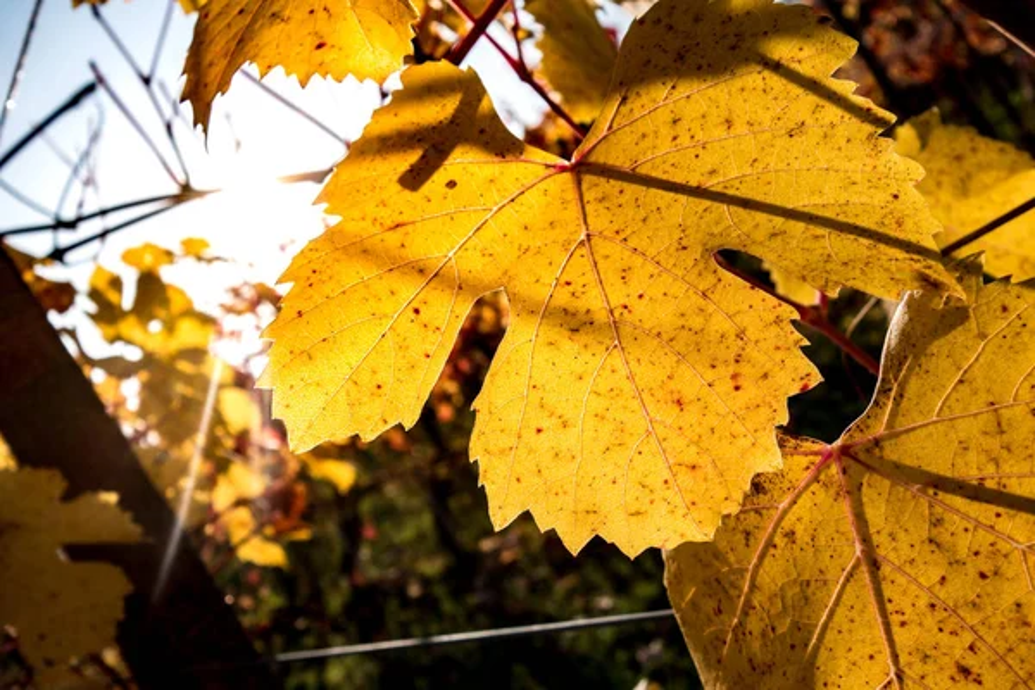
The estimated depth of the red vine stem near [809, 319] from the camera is 27.5cm.
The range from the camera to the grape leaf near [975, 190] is 31.4cm.
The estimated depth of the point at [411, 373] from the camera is 24.3cm.
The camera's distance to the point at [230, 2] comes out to 23.5cm.
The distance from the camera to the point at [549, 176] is 23.9cm.
